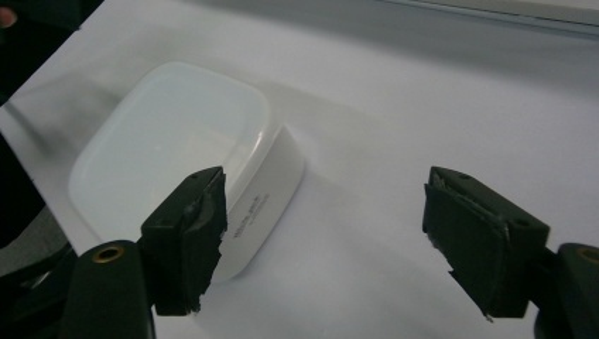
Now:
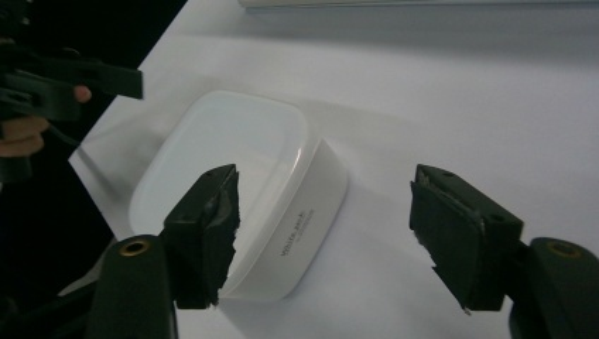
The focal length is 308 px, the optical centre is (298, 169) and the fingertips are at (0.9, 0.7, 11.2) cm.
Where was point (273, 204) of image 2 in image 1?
[229, 185]
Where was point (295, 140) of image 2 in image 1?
[256, 124]
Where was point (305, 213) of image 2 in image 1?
[260, 198]
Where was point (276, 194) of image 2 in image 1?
[233, 176]
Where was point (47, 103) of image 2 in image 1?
out of view
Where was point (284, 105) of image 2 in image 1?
[247, 86]
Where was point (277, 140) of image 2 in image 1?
[238, 122]
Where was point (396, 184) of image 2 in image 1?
[354, 175]
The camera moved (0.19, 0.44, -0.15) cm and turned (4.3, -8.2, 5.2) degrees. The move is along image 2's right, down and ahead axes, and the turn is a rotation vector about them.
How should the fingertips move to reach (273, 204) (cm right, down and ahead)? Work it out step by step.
Match in image 1: (229, 185)
Lens distortion: small
With the camera's turn undone = (229, 185) rotated by (-4.3, 8.2, -5.2) degrees = (277, 212)
Parallax in y = 212 − 204 = 8 px, too small to triangulate
Estimated depth ≈ 14.3 cm
Right of the camera = (x − centre x) × depth ÷ focal length = (273 − 298) × 14.3 ÷ 308 = -1.2 cm
Down from the camera = (y − centre y) × depth ÷ focal length = (204 − 169) × 14.3 ÷ 308 = 1.6 cm
Offset = (right, down, depth) − fingertips = (-1.2, 1.6, 14.3) − (0.9, 0.7, 11.2) = (-2.1, 0.9, 3.1) cm
If I closed now, would that point be between the fingertips? no
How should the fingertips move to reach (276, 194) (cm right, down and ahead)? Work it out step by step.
Match in image 1: (233, 176)
Lens distortion: small
With the camera's turn undone = (233, 176) rotated by (-4.3, 8.2, -5.2) degrees = (280, 203)
Parallax in y = 203 − 194 = 9 px, too small to triangulate
Estimated depth ≈ 14.5 cm
Right of the camera = (x − centre x) × depth ÷ focal length = (276 − 298) × 14.5 ÷ 308 = -1.0 cm
Down from the camera = (y − centre y) × depth ÷ focal length = (194 − 169) × 14.5 ÷ 308 = 1.2 cm
Offset = (right, down, depth) − fingertips = (-1.0, 1.2, 14.5) − (0.9, 0.7, 11.2) = (-1.9, 0.5, 3.3) cm
If I closed now, would that point be between the fingertips? no
